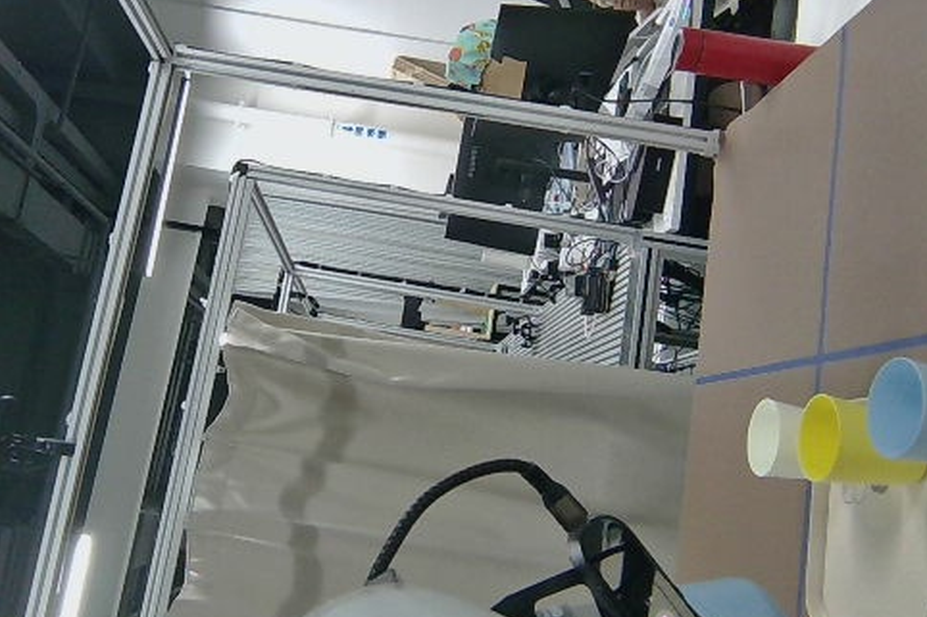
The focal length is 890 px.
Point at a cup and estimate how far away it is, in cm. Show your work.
Pixel: (835, 441)
Opposite edges: (862, 483), (866, 401)
Size in pixels = sqrt((866 - 862)^2 + (483 - 401)^2) = 82 px
Real size: about 6.9 cm
Depth = focal length * real size / size in pixels = 890 * 6.9 / 82 = 74.9 cm
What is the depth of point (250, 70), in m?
1.469
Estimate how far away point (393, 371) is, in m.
1.955
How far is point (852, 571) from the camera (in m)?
0.833
